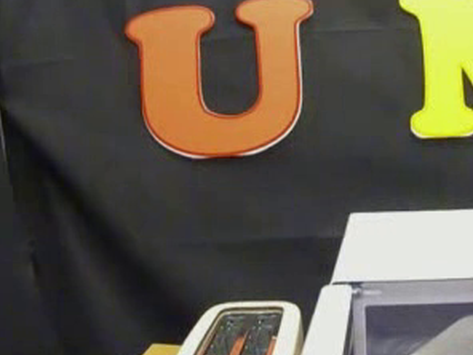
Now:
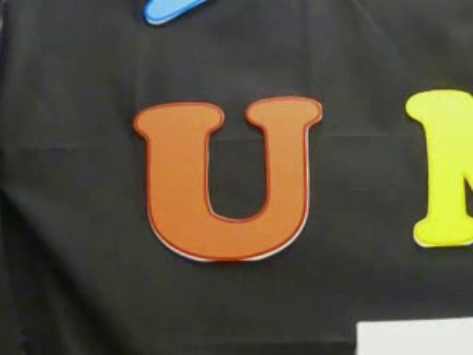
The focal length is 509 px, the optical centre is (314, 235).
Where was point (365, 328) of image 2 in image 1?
[355, 219]
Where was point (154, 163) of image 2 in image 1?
[147, 67]
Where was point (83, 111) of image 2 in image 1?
[76, 24]
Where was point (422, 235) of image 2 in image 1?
[419, 126]
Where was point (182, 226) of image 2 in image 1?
[177, 124]
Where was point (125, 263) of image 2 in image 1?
[123, 165]
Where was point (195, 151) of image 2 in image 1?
[187, 51]
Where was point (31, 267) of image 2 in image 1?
[33, 180]
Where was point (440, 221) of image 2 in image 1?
[437, 112]
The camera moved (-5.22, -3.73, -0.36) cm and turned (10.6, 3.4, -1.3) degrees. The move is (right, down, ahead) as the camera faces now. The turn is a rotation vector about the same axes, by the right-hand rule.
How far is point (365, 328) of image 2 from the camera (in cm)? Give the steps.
Match in image 1: (355, 219)
Lens distortion: too large to triangulate
Depth by eye ≈ 62.4 cm
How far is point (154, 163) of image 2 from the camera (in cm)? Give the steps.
Match in image 1: (147, 67)
Lens distortion: too large to triangulate
Depth by eye ≈ 76.3 cm
